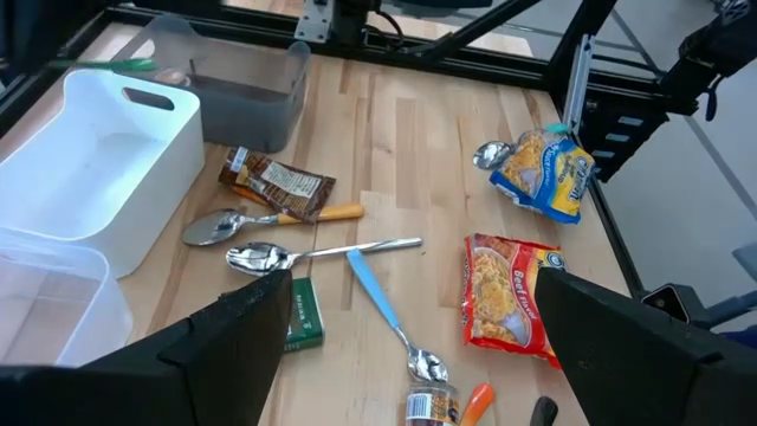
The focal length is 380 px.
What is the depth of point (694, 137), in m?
2.226
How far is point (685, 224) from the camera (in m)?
1.772
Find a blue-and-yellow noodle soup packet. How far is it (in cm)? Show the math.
Pixel: (542, 175)
Edge pixels: (509, 156), (586, 187)
Span in pixels = sqrt((586 - 509)^2 + (187 - 156)^2) = 83 px
True span ≈ 10.3 cm
Depth = focal length * true span / span in pixels = 380 * 10.3 / 83 = 47.2 cm
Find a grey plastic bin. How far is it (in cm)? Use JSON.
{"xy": [251, 101], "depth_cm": 43.2}
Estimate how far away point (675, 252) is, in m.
1.653
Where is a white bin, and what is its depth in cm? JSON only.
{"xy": [98, 176], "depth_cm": 41.2}
